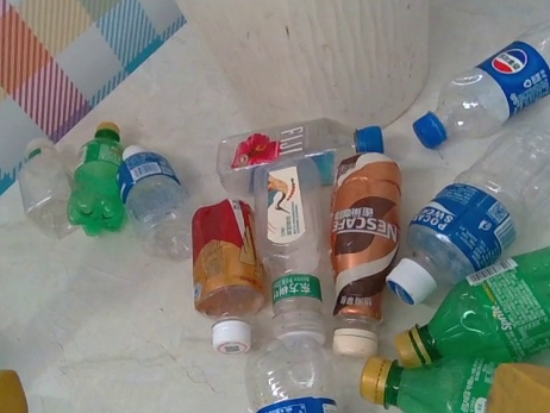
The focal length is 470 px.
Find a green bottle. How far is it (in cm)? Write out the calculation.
Location: (532, 301)
Endpoints: (505, 260), (539, 351)
Apparent size = √((539 − 505)² + (351 − 260)²) = 97 px
True size ≈ 5.8 cm
Depth = focal length × true size ÷ apparent size = 470 × 5.8 ÷ 97 = 28.1 cm
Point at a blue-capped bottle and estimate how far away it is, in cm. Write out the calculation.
Location: (543, 63)
Endpoints: (489, 58), (521, 110)
Apparent size = √((521 − 489)² + (110 − 58)²) = 61 px
True size ≈ 5.3 cm
Depth = focal length × true size ÷ apparent size = 470 × 5.3 ÷ 61 = 40.8 cm
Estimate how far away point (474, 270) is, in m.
0.324
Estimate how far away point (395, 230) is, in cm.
36.3
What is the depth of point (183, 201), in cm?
48.2
